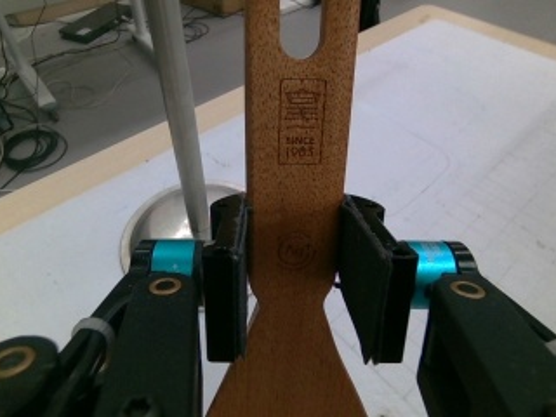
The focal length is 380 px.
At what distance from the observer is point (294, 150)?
3.50 inches

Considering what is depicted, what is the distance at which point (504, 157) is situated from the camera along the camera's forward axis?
446mm

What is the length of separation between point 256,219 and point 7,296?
0.312 metres

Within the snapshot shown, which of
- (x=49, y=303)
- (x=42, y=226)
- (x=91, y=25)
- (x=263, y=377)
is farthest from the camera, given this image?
(x=91, y=25)

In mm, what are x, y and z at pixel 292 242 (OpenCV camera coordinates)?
(4, 8, 95)

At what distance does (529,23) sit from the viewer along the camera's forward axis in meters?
2.259

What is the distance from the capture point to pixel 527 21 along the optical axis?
227.1 centimetres

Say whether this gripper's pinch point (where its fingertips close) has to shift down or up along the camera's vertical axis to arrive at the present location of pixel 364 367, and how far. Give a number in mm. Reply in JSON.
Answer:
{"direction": "down", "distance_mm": 110}

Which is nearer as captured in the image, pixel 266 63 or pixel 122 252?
pixel 266 63

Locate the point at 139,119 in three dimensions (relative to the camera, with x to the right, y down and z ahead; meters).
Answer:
(-0.562, -0.364, 1.504)

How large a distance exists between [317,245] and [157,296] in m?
0.044

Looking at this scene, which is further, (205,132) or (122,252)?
(205,132)

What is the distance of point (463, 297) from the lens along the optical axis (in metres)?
0.064

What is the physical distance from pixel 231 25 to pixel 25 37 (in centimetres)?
111.6

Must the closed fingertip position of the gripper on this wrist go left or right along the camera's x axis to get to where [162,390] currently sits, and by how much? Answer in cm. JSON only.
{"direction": "left", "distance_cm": 1.8}

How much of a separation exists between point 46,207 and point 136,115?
4.137 feet

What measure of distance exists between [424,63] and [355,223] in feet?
1.929

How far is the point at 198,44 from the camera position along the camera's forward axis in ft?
6.377

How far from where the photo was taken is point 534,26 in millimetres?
2225

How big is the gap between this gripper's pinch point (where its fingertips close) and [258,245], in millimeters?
21

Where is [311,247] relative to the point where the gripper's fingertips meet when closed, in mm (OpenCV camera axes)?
(5, 2, -18)

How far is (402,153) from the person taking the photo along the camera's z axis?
1.450ft

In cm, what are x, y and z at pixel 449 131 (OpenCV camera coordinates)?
(21.0, -9.5, 47.3)

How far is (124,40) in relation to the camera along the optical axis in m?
1.946

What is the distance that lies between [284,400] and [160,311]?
5.3cm

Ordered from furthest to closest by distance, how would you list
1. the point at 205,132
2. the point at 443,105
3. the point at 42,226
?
the point at 443,105, the point at 205,132, the point at 42,226
